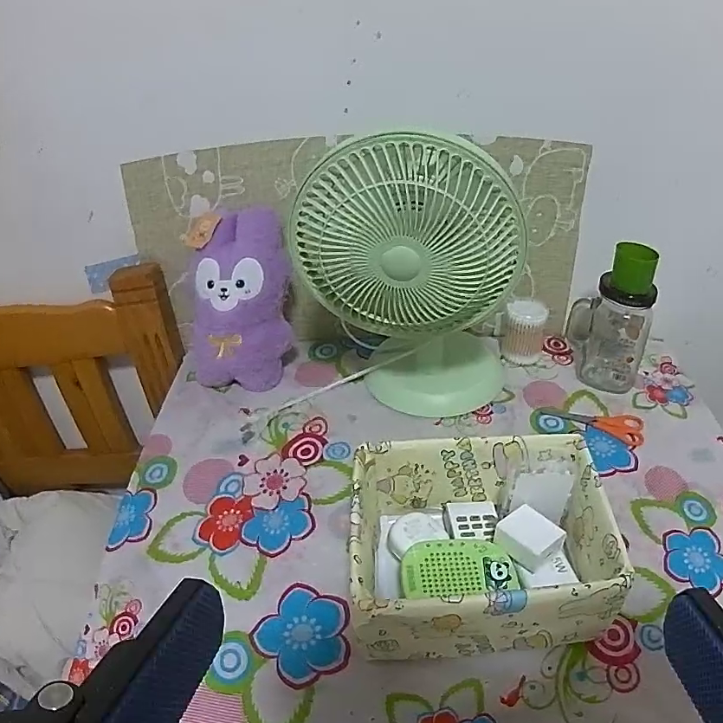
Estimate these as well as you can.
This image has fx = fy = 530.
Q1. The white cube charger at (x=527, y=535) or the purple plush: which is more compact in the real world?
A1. the white cube charger

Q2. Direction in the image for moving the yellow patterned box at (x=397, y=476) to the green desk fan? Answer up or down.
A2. up

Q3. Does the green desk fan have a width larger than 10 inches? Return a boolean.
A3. false

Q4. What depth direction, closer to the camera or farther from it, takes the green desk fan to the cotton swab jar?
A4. farther

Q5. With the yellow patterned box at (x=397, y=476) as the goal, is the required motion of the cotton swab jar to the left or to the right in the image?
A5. left

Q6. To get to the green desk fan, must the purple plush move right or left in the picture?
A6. right

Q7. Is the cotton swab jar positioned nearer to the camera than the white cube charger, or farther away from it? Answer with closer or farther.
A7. farther

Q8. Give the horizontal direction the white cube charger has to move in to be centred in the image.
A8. left

